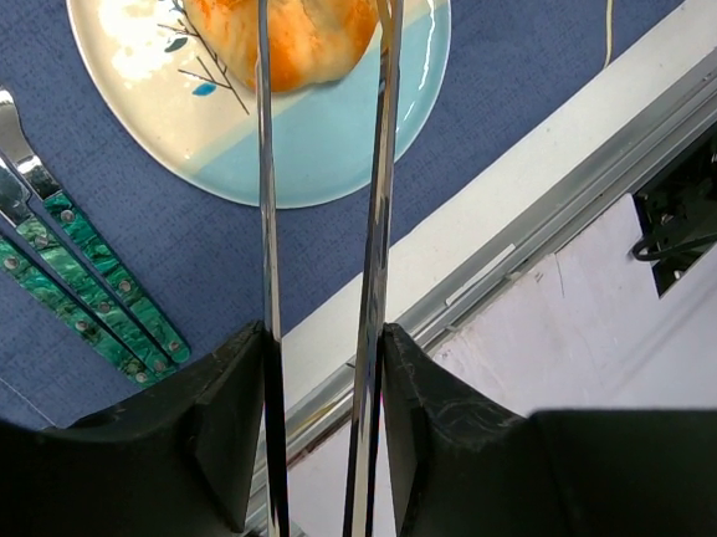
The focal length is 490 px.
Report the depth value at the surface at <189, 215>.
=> 10.8in
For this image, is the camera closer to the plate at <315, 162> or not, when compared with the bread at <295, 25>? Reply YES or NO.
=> NO
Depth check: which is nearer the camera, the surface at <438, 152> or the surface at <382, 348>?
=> the surface at <382, 348>
